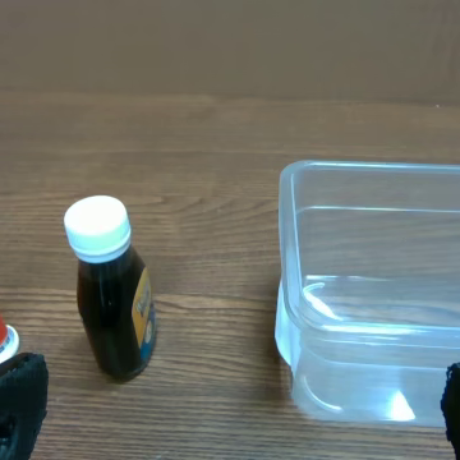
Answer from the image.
Query: With 400 mm more along my pointing direction, would I still be short of the container at (440, 279)? (Y/N)
Result: N.
Query: Left or right of the gripper: the container at (440, 279)? Tell me briefly.
Result: Right, I think.
